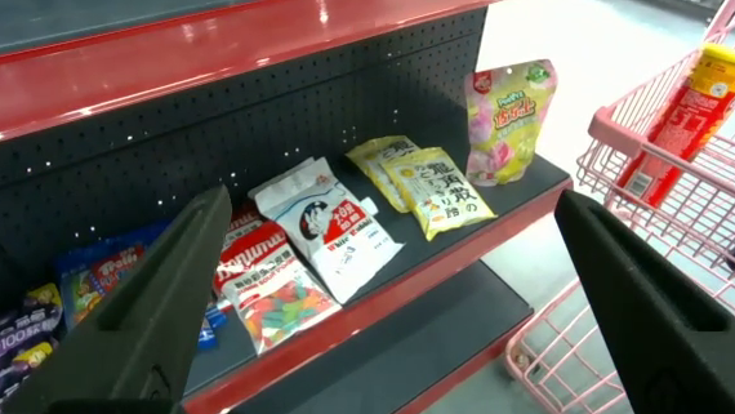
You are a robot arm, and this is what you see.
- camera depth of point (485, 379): 100.2 cm
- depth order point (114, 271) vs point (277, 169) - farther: point (277, 169)
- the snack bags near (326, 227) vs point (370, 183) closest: the snack bags near (326, 227)
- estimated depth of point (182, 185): 65.6 cm
